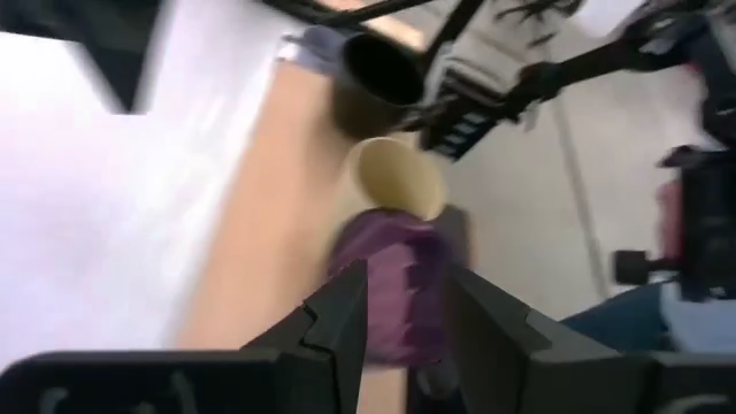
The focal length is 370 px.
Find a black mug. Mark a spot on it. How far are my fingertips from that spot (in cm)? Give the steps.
Where the fingertips would meet: at (405, 276), depth ≈ 11.0 cm
Black mug: at (380, 81), depth ≈ 47.7 cm
Ahead = object depth - fingertip depth = 47.7 - 11.0 = 36.7 cm
Right of the fingertips ≈ 0.1 cm
Down from the fingertips ≈ -18.6 cm
Straight-line distance = √(ahead² + right² + down²) = √(36.7² + 0.1² + (-18.6)²) = 41.1 cm
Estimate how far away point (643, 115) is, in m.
2.899
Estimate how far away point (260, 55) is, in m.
0.672
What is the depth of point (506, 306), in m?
0.075
